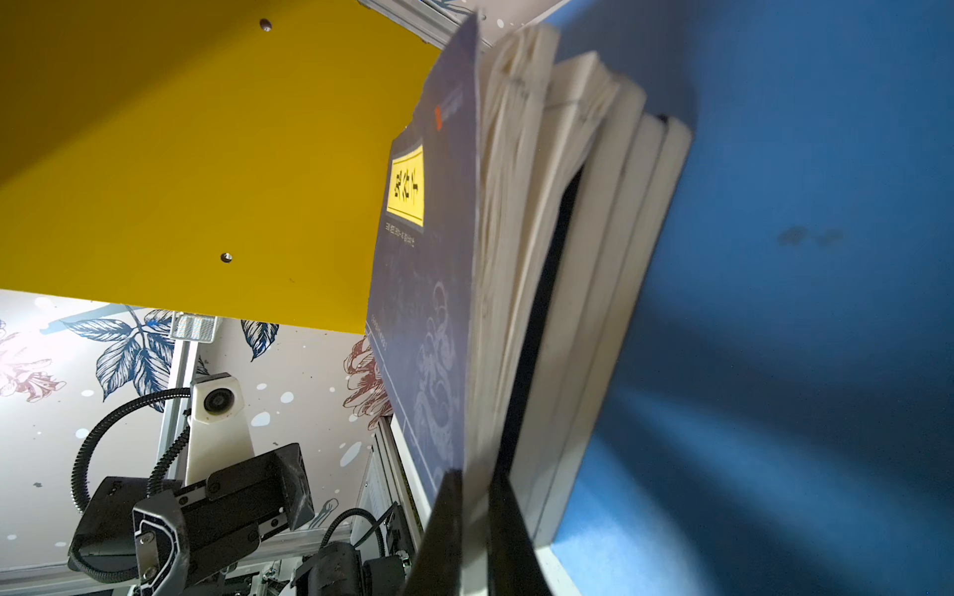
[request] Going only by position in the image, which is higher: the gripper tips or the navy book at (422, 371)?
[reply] In the image, the navy book at (422, 371) appears higher than the gripper tips.
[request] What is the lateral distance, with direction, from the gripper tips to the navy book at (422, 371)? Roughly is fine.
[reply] Maybe 2cm left.
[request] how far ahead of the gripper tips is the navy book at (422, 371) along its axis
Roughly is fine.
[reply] That'd be 4cm.
